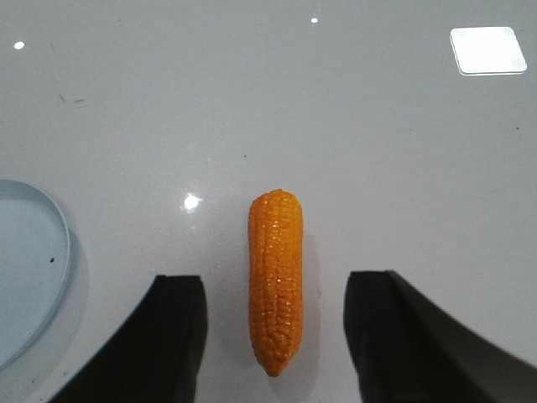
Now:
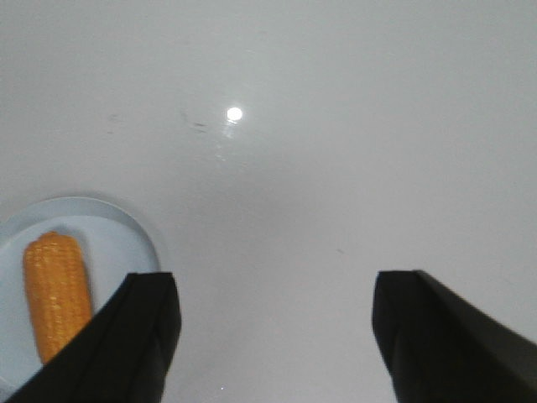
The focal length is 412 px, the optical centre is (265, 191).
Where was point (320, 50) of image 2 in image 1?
[178, 18]
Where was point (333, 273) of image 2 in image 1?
[239, 174]
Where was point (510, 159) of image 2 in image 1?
[370, 41]
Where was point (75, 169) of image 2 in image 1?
out of view
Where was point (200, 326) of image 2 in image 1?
[117, 261]
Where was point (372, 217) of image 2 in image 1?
[262, 120]
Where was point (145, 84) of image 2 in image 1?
[23, 87]
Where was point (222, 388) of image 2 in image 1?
hidden
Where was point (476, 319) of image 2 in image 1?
on the gripper
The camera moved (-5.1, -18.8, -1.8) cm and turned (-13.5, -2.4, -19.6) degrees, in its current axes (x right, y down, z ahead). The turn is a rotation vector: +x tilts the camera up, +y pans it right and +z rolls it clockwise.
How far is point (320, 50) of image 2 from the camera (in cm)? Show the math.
Match in image 1: (178, 18)
Lens distortion: small
Without the rotation = (178, 18) rotated by (13.5, 2.4, 19.6) degrees = (274, -129)
Disparity in y = -129 − 50 = -179 px
Pixels from centre = -129 − 191 = -320 px
Depth = (focal length × move down − pixels from centre × move ahead) ÷ disparity = (412 × (-18.8) − (-320) × (-1.8)) ÷ (-179) = (-7745.6 − 576) ÷ (-179) = -8321.6 ÷ (-179) = 46.5 cm
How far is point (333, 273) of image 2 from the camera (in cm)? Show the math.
Match in image 1: (239, 174)
Lens distortion: small
Without the rotation = (239, 174) rotated by (13.5, 2.4, 19.6) degrees = (280, 71)
Disparity in y = 71 − 273 = -202 px
Pixels from centre = 71 − 191 = -120 px
Depth = (focal length × move down − pixels from centre × move ahead) ÷ disparity = (412 × (-18.8) − (-120) × (-1.8)) ÷ (-202) = (-7745.6 − 216) ÷ (-202) = -7961.6 ÷ (-202) = 39.4 cm
